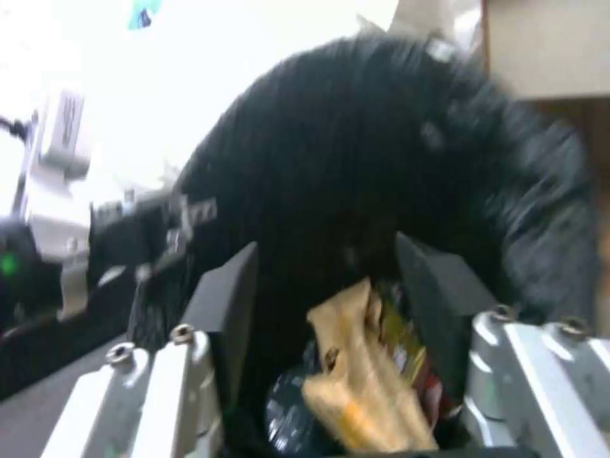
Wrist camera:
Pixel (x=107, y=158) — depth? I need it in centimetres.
Close to 47.8 centimetres.
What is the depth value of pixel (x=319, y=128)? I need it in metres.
That's 0.279 metres.
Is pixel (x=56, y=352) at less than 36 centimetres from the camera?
No.
